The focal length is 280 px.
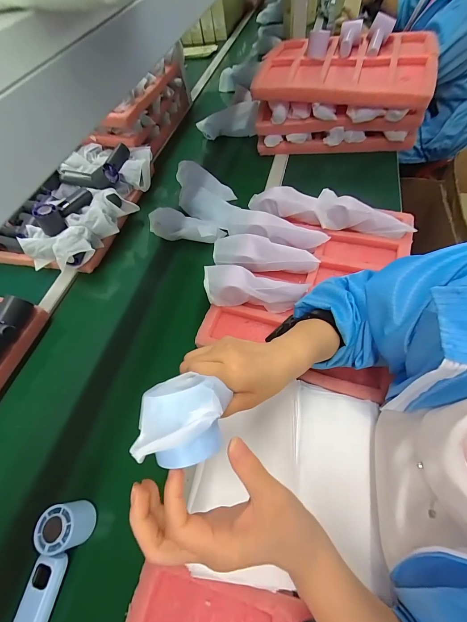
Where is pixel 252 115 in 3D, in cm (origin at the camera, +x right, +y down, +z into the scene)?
(5.7, -59.1, 85.2)

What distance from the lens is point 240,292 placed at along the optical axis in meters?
0.51

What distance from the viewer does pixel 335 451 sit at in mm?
388

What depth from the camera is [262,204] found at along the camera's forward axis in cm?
64.7

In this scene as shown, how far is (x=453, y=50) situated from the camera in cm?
92.4

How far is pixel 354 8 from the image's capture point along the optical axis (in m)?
1.16

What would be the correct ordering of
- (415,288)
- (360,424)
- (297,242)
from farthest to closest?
(297,242) > (360,424) > (415,288)

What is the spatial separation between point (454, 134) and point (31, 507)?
5.590 feet

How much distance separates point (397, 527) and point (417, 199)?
3.849 feet

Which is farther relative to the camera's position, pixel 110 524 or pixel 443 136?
pixel 443 136

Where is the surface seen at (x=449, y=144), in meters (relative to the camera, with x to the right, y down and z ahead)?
(0.883, -0.679, 1.153)

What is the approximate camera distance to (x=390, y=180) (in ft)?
2.85

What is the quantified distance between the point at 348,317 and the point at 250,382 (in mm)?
173

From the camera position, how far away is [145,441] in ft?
0.67

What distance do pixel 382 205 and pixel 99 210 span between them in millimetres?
846

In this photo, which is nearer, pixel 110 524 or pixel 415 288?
pixel 415 288

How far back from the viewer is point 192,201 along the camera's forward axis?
0.74 metres

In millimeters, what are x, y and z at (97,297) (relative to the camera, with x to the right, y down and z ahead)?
(-366, -37, 761)

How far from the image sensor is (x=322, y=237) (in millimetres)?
578

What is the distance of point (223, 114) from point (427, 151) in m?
0.87

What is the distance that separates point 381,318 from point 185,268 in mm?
508

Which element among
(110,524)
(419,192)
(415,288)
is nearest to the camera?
(415,288)

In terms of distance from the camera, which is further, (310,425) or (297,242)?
(297,242)
